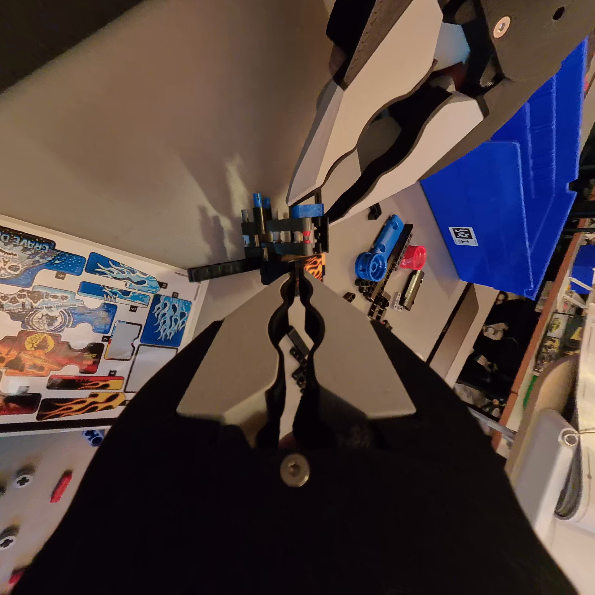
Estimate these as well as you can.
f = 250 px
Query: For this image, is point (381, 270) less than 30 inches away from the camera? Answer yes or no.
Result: yes
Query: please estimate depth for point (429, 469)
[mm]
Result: 50
